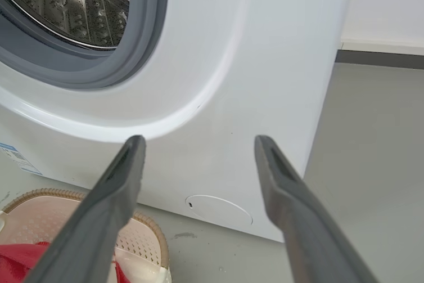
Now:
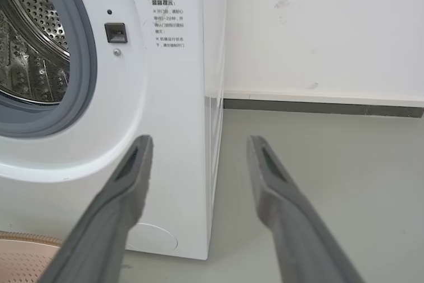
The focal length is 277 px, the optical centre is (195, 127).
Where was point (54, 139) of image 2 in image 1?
[113, 92]
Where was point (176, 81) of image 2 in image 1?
[298, 4]
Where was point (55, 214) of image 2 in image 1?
hidden
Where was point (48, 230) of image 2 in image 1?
hidden
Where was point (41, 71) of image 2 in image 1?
[101, 12]
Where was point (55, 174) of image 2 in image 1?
[115, 133]
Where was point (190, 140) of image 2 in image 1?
[298, 102]
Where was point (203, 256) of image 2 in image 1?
[281, 239]
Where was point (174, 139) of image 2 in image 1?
[274, 100]
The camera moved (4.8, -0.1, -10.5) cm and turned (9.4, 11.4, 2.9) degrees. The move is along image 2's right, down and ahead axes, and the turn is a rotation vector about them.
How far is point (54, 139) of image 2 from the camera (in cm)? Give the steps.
Same point in image 1: (113, 92)
Lens distortion: small
Corrected for the turn = (113, 92) rotated by (-9.4, -11.4, -2.9) degrees = (48, 143)
Shift in x = 48 - 54 = -6 px, too small to triangulate
Estimated depth ≈ 43.4 cm
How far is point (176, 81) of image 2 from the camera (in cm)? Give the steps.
Same point in image 1: (298, 4)
Lens distortion: small
Corrected for the turn = (298, 4) rotated by (-9.4, -11.4, -2.9) degrees = (230, 56)
Shift in x = 230 - 176 = 54 px
Pixels from centre = 230 - 195 = 35 px
Depth = (focal length * move right - pixels from centre * move ahead) / shift = (277 * 4.8 - 35 * (-10.5)) / 54 = (1329.6 - (-367.5)) / 54 = 1697.1 / 54 = 31.4 cm
